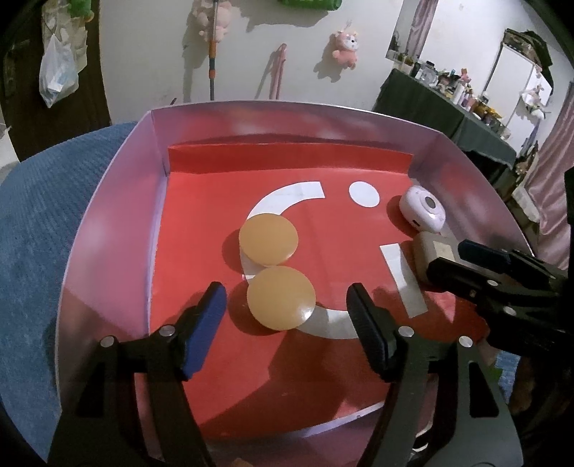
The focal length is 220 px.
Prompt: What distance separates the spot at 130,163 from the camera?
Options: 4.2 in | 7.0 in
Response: 4.2 in

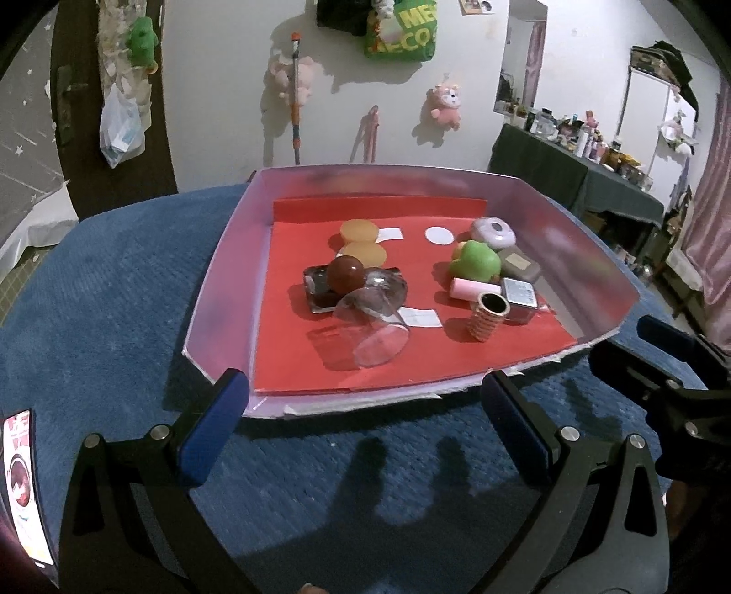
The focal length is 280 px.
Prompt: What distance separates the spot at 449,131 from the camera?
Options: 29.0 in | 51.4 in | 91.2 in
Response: 51.4 in

